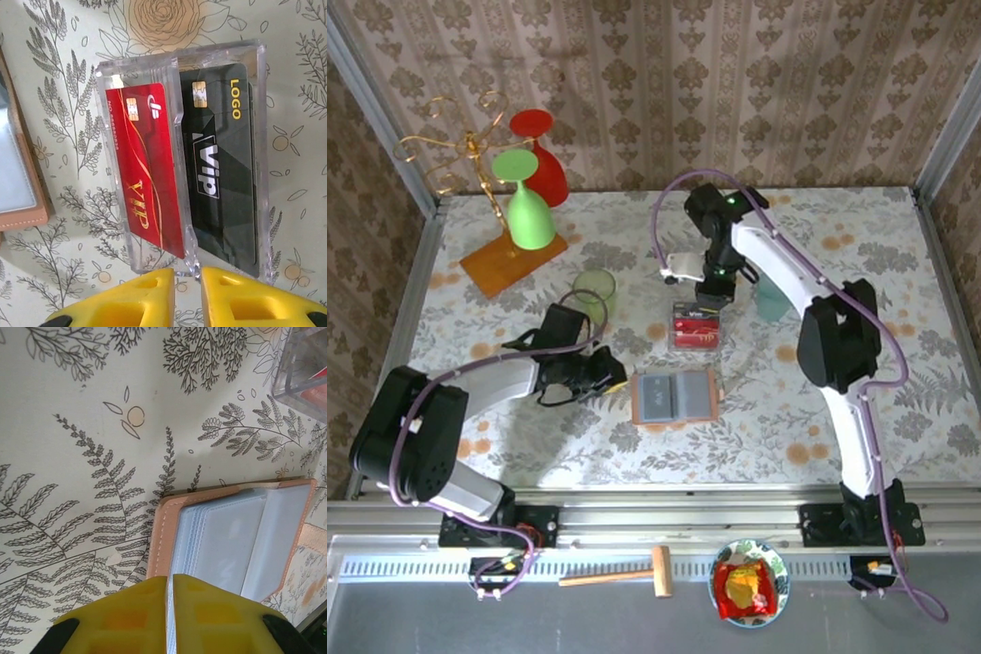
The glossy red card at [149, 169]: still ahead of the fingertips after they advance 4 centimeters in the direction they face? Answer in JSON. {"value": true}
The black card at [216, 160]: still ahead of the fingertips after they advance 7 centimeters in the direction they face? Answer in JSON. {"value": false}
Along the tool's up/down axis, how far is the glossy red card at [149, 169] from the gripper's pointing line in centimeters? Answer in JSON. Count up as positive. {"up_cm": 0.9}
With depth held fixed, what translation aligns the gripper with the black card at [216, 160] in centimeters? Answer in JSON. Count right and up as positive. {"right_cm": 1.3, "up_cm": 2.0}
